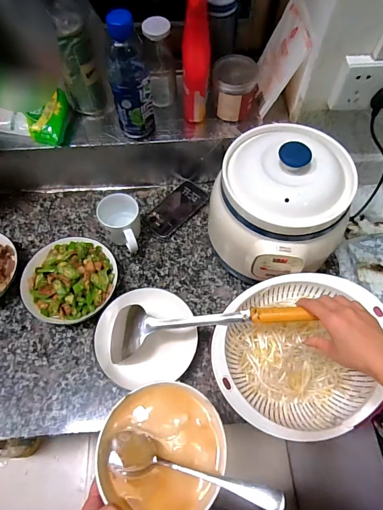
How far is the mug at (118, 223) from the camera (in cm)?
68.5
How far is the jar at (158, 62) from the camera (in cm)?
65.8
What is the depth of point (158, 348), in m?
0.581
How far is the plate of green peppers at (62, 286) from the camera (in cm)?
64.9
